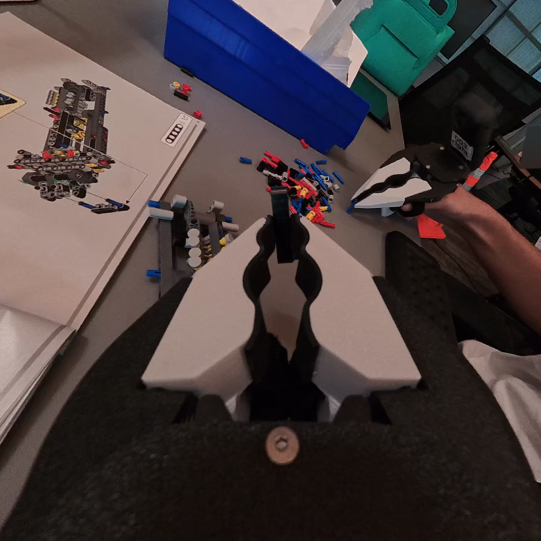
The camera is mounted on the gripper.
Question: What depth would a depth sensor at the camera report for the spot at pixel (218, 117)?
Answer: ~348 mm

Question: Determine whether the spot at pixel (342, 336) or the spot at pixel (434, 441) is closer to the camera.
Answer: the spot at pixel (434, 441)

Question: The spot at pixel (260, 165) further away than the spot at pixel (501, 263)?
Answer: no

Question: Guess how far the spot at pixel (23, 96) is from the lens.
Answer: ~223 mm

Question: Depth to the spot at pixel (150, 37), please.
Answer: ~365 mm

